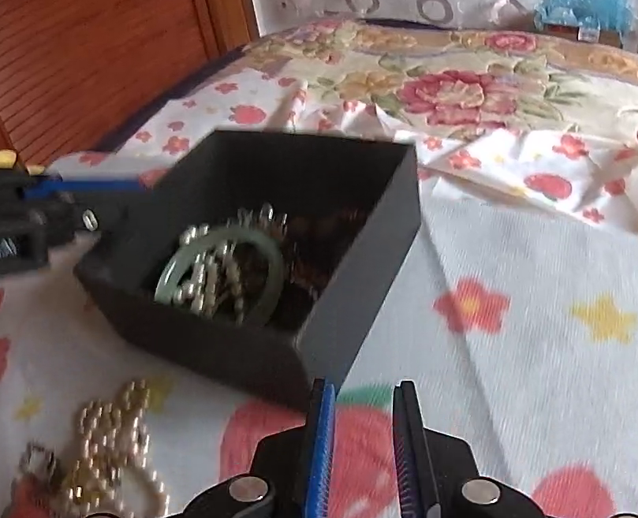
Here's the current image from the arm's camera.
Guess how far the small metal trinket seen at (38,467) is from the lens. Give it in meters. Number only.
0.198
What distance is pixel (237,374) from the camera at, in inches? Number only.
7.7
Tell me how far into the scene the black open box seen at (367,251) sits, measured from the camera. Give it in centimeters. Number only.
19.6
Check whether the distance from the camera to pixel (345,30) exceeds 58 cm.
Yes
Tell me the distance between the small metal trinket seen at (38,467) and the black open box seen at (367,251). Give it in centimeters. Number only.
19.4
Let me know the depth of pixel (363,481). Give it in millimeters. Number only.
171
